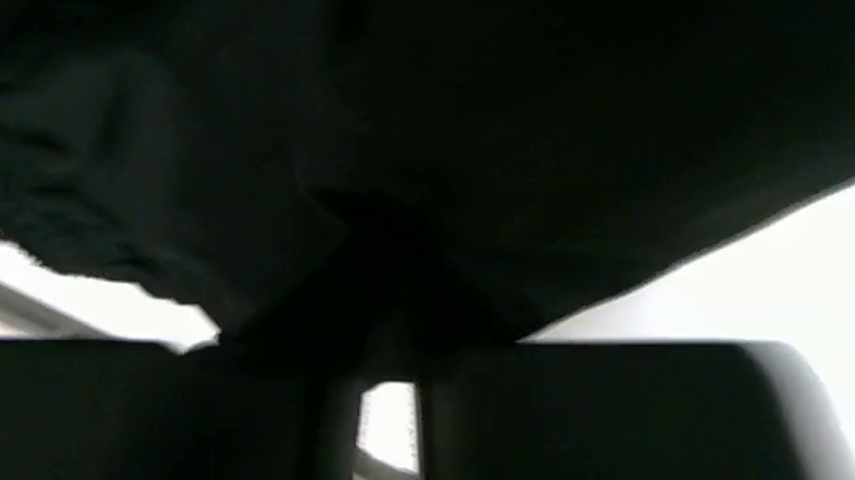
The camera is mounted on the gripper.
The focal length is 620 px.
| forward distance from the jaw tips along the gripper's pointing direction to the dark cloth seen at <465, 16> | 2 cm |
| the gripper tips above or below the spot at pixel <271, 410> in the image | Above |
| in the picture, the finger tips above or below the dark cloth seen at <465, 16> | Below |
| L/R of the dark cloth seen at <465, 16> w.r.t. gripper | Right |
